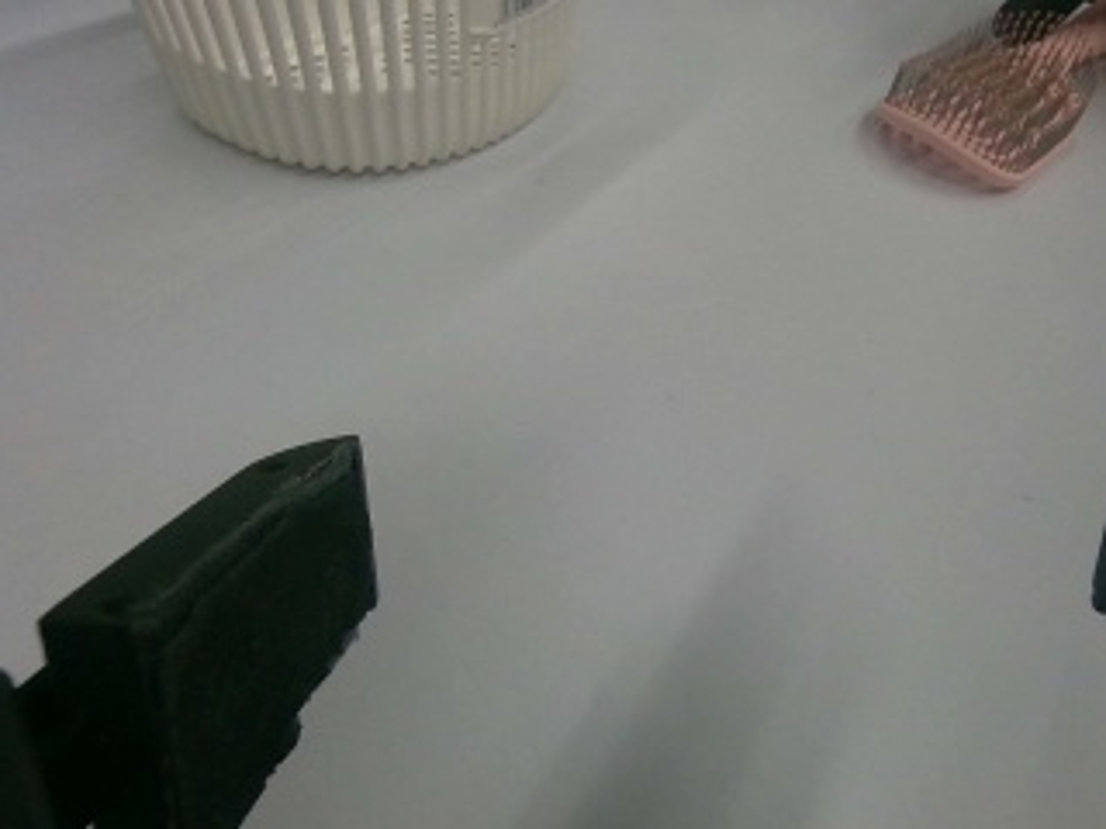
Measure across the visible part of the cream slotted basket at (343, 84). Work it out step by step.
Actual size: about 12.7 cm
Opposite edges: (171, 86), (558, 86)
Apparent size = 558 - 171 = 387 px
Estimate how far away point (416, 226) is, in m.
0.244
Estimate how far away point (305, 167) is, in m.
0.252
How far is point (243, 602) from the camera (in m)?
0.066
